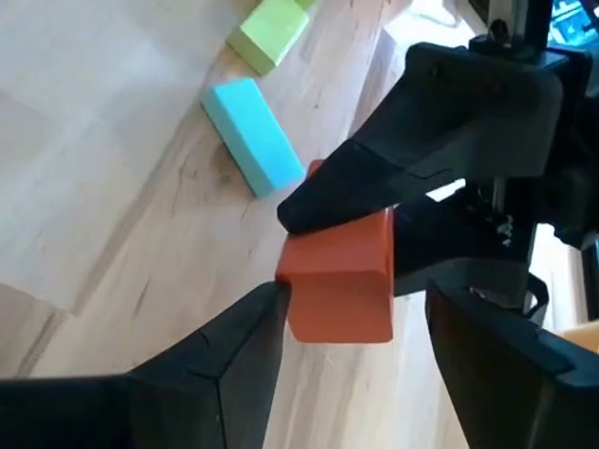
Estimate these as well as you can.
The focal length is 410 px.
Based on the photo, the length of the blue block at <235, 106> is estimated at 59 mm.
